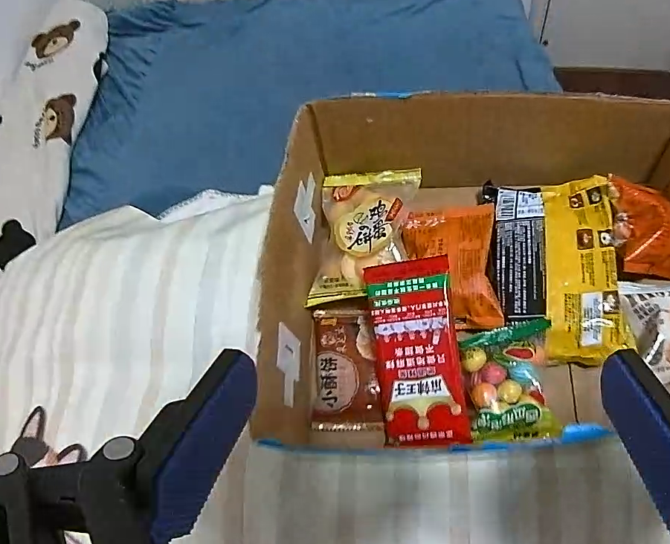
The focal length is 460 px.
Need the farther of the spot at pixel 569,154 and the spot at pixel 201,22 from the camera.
The spot at pixel 201,22
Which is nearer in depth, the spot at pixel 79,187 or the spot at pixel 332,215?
The spot at pixel 332,215
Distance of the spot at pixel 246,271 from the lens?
0.386m
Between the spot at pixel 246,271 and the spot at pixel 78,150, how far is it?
0.937m
